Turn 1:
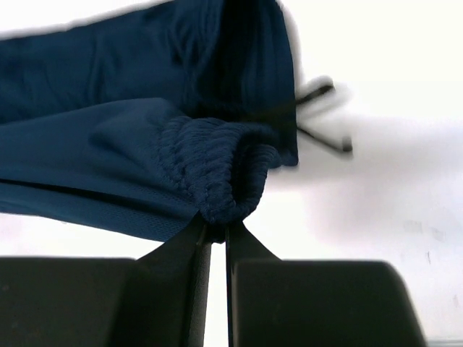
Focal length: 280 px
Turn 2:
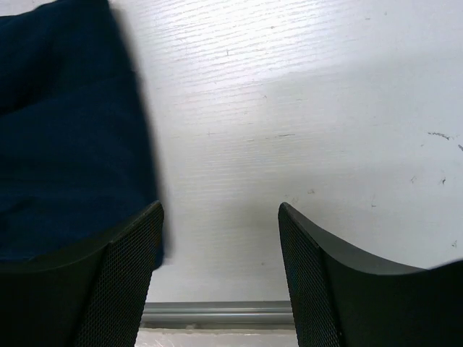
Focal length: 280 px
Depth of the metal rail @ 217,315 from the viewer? 285 millimeters
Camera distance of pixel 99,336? 80 millimeters
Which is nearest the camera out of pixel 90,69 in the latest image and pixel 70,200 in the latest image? Pixel 90,69 in the latest image
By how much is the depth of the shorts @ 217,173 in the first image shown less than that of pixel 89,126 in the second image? 111 millimeters
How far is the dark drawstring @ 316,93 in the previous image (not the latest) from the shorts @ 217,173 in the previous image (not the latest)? 160 millimeters
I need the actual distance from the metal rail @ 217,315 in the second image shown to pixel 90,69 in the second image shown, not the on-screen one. 256 millimeters
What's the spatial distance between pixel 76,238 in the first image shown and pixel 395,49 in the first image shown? 463 millimeters
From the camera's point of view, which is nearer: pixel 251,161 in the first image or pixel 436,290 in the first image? Pixel 251,161 in the first image
